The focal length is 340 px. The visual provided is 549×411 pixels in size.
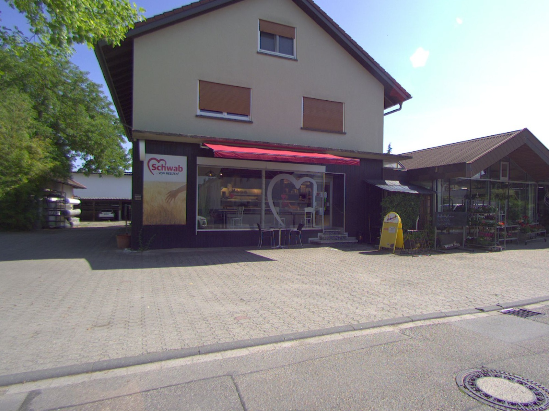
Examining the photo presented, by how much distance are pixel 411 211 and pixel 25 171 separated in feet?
58.7

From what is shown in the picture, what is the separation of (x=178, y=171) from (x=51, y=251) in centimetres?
470

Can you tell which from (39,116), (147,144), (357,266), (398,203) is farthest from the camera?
(39,116)

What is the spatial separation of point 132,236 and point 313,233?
657 centimetres

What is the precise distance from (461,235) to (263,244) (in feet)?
26.9

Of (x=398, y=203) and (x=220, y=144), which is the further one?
(x=398, y=203)

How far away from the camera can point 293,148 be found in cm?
1271

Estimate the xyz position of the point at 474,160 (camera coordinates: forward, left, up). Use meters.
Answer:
(12.26, -7.54, 1.62)

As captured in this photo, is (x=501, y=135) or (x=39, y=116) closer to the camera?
(x=501, y=135)

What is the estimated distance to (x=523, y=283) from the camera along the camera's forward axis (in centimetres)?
699

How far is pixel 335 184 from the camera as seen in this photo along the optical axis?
14753 mm

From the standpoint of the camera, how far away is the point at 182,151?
38.8 feet

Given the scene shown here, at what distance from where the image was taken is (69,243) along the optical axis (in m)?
13.2

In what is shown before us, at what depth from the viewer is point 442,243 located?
12.5m

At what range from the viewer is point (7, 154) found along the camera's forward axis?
54.2ft

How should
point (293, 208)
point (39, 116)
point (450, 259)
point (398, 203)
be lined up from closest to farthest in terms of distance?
point (450, 259) → point (398, 203) → point (293, 208) → point (39, 116)

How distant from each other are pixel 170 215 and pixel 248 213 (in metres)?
4.30

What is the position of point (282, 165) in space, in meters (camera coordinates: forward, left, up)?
(12.92, -0.31, 1.45)

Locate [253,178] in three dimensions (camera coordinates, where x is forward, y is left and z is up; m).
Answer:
(18.04, 1.11, 1.39)

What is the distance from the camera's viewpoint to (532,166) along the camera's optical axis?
48.8 ft

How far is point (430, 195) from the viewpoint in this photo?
13669 millimetres

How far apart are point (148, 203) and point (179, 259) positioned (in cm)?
274

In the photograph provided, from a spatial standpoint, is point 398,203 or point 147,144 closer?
point 147,144
